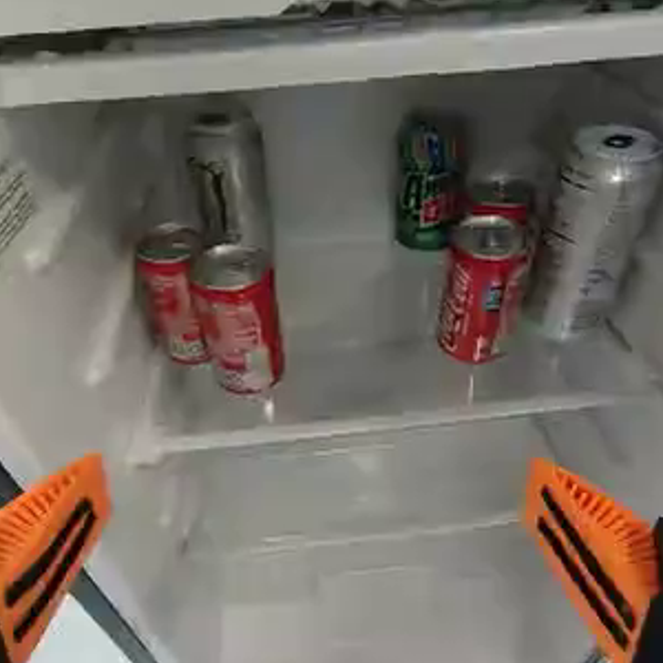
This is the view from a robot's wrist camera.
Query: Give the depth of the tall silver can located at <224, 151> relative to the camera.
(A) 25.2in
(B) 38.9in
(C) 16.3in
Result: (C) 16.3in
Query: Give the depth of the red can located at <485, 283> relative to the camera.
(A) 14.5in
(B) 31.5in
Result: (A) 14.5in
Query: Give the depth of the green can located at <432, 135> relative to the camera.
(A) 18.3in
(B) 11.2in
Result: (A) 18.3in
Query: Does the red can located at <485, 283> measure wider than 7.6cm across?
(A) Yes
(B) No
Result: (B) No
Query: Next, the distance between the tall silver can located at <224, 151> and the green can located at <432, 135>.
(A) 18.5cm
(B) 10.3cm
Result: (A) 18.5cm
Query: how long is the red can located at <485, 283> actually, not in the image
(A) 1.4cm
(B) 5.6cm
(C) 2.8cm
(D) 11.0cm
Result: (D) 11.0cm
